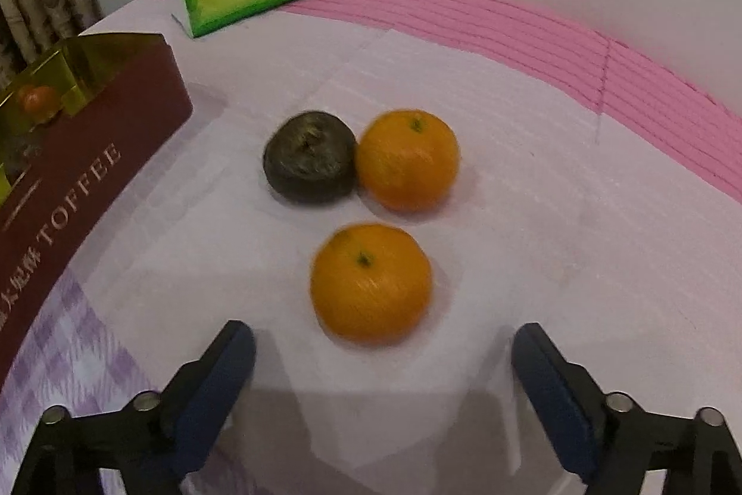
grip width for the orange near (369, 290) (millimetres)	35
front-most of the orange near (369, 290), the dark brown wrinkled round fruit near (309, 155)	orange
